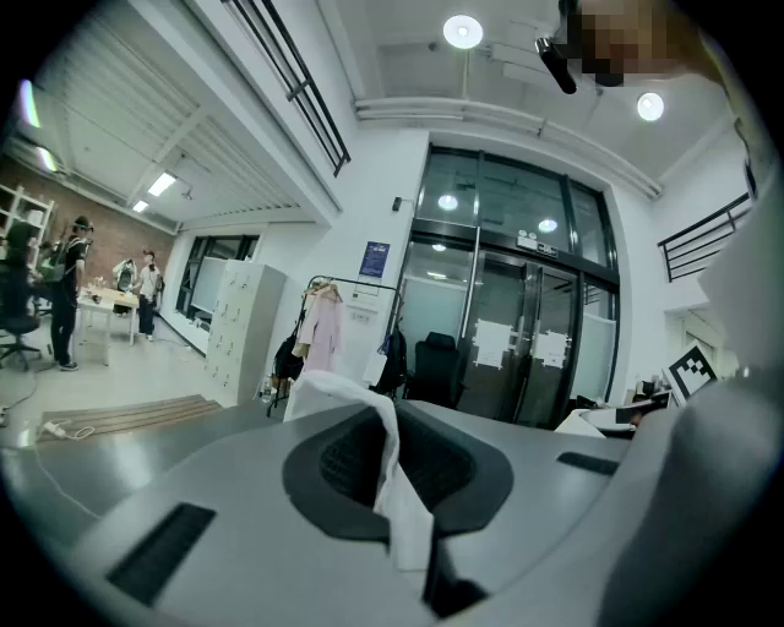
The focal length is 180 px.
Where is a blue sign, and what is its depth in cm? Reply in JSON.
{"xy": [375, 259], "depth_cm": 224.9}
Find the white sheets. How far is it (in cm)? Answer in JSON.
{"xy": [491, 344], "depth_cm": 219.8}
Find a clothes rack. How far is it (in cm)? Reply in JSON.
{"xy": [353, 282], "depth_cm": 213.1}
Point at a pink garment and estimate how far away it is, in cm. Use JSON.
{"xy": [320, 337], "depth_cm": 172.3}
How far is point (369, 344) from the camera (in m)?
2.154
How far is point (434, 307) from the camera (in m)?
2.426
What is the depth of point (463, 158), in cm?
274.0
